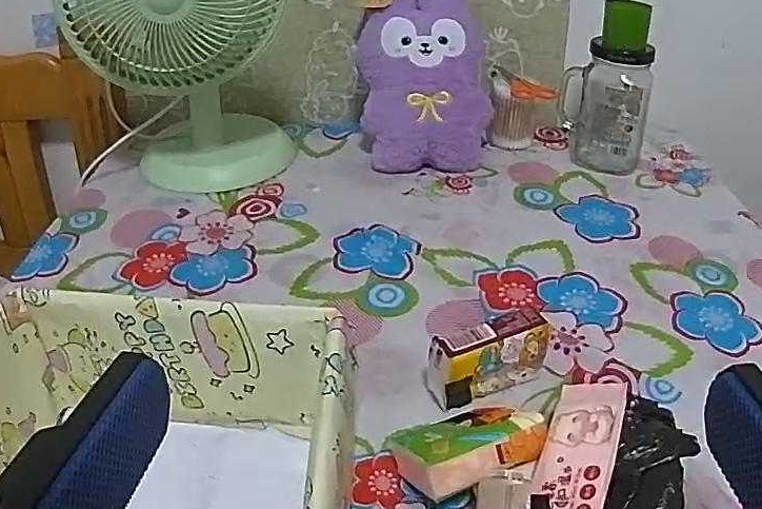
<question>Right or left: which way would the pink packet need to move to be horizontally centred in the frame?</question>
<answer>left</answer>
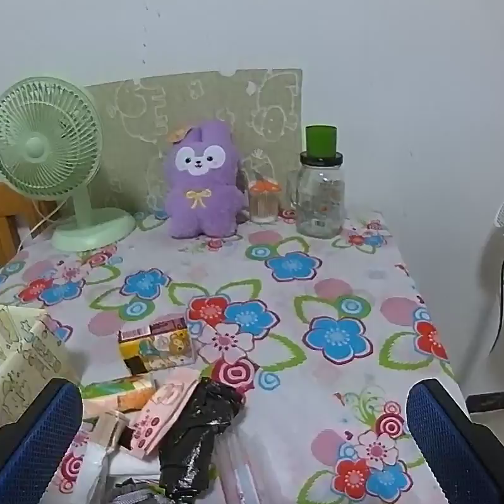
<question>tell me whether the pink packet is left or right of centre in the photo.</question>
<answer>left</answer>
